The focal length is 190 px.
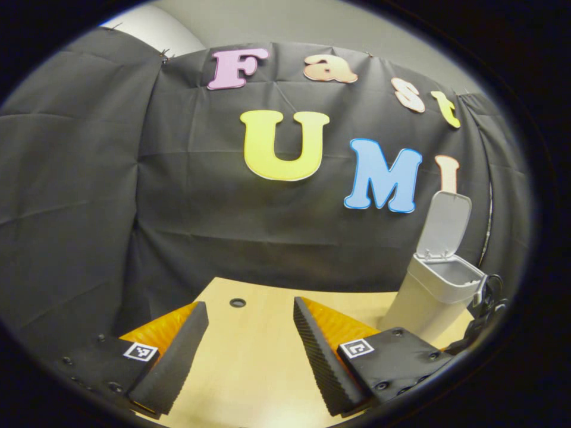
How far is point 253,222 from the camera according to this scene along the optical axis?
770 millimetres

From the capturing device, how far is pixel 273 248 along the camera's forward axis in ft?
2.550

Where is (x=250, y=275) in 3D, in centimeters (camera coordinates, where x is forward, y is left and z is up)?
(77.7, 14.4, -30.5)

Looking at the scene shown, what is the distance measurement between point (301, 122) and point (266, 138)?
0.183 metres

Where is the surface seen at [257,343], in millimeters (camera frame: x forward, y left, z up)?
(402, 55, -400)

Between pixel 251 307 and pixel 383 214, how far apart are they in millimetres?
695

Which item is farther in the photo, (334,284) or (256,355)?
(334,284)

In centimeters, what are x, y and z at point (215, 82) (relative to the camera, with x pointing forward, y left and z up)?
(72.8, 32.1, 80.1)

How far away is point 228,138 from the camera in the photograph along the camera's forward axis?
74.6 cm

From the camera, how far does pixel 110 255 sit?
55.7 centimetres

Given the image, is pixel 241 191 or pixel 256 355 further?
pixel 241 191

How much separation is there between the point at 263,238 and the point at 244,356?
0.523 meters

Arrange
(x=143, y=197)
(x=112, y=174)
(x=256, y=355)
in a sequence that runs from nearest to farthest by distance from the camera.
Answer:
(x=256, y=355) → (x=112, y=174) → (x=143, y=197)

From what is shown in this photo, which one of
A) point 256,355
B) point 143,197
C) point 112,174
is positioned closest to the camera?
point 256,355

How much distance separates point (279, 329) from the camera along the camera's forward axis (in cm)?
47.7

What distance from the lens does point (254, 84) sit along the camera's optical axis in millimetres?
744

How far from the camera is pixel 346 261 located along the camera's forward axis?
31.18 inches

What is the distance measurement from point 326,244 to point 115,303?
1.055 meters

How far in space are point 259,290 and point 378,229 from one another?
1.943 ft

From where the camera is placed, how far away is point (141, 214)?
727 mm

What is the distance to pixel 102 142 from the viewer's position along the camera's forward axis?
1.523 ft

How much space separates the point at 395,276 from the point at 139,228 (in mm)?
1320
